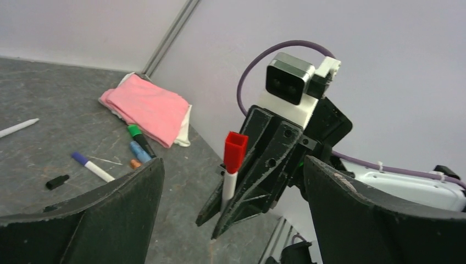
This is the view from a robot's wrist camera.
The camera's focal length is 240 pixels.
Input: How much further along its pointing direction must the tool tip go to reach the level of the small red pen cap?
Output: 1.9 centimeters
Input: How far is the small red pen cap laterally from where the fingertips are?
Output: 0.2 centimeters to the right
